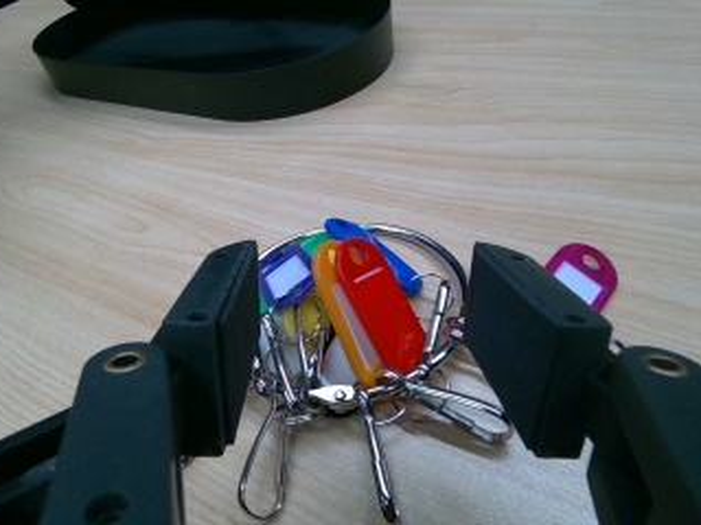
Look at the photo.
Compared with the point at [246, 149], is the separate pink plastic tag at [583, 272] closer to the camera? yes
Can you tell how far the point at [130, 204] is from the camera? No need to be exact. It's about 235 millimetres away.
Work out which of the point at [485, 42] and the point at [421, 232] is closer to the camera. The point at [421, 232].
